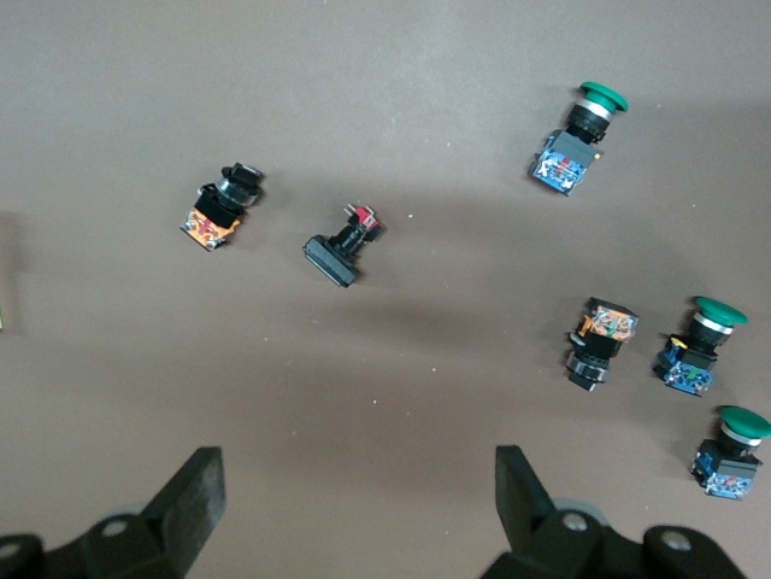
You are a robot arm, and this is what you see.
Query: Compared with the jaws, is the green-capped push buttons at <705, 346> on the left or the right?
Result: right
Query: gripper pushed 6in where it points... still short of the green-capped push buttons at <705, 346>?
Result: Yes.
